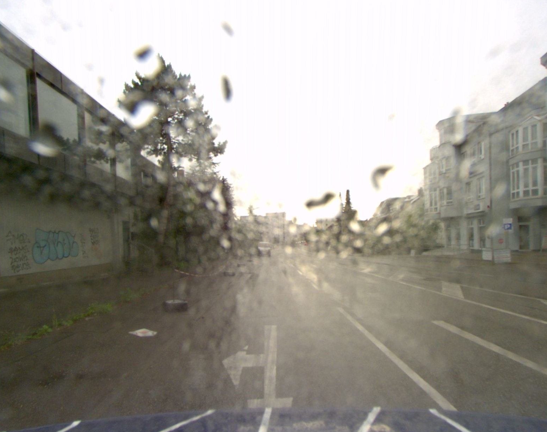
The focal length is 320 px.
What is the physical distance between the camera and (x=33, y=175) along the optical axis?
977 cm

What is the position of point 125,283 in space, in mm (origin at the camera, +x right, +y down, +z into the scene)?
(-6115, 2832, 12926)

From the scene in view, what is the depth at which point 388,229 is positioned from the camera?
158 feet

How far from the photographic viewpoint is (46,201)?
39.2 feet

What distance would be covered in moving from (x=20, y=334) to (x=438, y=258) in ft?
87.9

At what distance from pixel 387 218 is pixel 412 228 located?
32.0m

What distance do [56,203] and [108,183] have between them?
7.18 feet

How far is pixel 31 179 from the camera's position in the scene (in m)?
9.94

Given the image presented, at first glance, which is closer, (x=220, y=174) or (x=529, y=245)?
(x=529, y=245)

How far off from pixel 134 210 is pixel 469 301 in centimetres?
1744

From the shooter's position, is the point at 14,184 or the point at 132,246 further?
the point at 132,246

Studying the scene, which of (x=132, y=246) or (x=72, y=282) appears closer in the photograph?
(x=72, y=282)

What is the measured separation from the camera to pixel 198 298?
9.93 meters

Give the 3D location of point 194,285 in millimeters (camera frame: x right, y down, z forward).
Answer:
(-3349, 2959, 13259)

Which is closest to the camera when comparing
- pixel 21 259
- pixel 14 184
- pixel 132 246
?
pixel 14 184

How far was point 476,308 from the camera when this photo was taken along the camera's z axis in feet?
24.6

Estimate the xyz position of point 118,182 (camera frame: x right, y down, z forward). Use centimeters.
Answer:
(-711, -148, 1483)

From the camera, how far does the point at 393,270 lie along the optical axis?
56.7 feet

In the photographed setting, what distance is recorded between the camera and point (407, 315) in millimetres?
6994

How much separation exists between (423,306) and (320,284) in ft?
17.1

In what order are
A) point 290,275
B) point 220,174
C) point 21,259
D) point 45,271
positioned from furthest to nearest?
point 220,174, point 290,275, point 45,271, point 21,259

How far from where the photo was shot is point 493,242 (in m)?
23.6

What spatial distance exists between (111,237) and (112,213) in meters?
1.27
